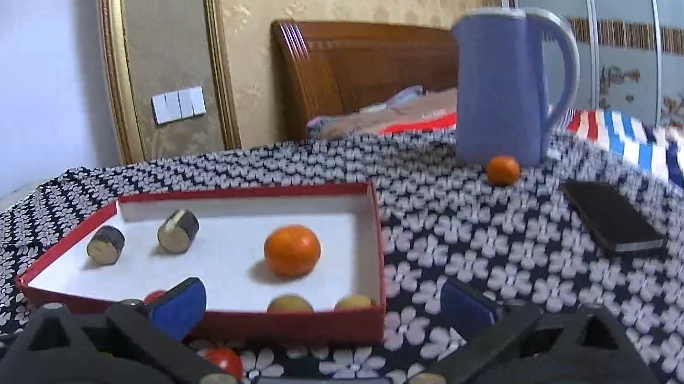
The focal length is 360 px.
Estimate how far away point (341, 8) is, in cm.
148.9
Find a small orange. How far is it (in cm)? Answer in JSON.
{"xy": [292, 248], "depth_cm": 27.1}
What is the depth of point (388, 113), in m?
1.345
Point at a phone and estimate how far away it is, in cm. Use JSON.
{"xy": [619, 229], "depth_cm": 25.4}
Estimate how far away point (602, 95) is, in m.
2.480
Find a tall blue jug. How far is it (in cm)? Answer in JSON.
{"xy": [501, 106], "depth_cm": 45.2}
